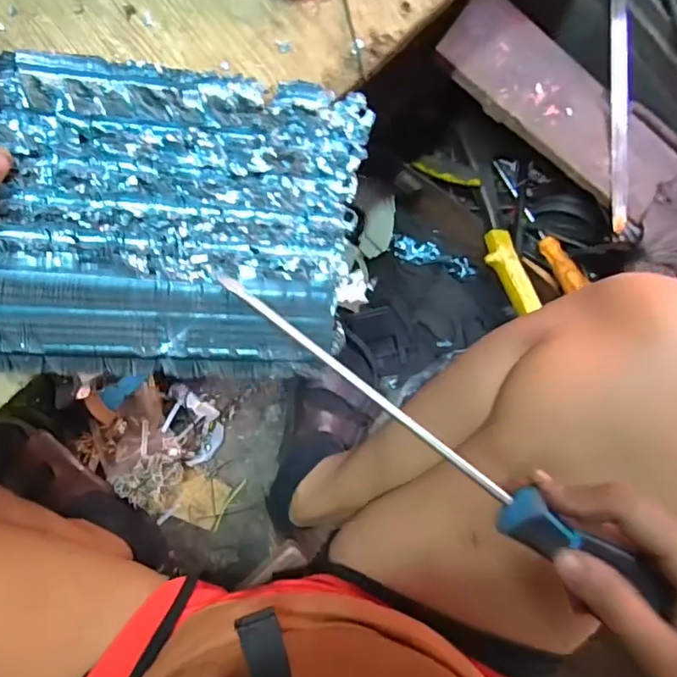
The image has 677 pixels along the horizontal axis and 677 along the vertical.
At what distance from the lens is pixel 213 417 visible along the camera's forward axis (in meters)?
0.65

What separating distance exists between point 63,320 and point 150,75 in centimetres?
14.0

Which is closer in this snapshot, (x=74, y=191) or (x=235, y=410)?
(x=74, y=191)

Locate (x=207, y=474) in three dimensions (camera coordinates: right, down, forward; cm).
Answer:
(-17.3, 17.1, 66.8)

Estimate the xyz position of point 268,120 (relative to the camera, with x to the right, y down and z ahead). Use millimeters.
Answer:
(-42, -121, 293)

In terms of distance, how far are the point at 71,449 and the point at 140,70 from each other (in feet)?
1.65

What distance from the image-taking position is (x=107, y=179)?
27.6 centimetres

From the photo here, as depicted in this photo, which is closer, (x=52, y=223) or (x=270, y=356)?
(x=52, y=223)

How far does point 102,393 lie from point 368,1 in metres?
0.47

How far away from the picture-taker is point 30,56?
0.814 feet

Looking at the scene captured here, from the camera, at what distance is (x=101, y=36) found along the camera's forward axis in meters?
0.28

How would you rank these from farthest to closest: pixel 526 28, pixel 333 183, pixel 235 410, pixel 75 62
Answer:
pixel 235 410, pixel 526 28, pixel 333 183, pixel 75 62

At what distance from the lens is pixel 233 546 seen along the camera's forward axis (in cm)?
69.8

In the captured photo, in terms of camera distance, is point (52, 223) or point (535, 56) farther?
point (535, 56)

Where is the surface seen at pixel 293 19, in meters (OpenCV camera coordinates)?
(-0.029, -0.187, 0.309)

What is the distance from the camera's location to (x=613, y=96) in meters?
0.50

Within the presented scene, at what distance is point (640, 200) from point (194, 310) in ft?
1.33

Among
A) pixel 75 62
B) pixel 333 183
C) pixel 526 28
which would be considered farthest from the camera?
pixel 526 28

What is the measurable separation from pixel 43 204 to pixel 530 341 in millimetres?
311

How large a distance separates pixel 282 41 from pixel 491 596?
1.243 ft

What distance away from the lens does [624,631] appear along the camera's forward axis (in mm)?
267

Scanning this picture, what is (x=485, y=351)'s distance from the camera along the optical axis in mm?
410

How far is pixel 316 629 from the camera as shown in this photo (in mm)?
355
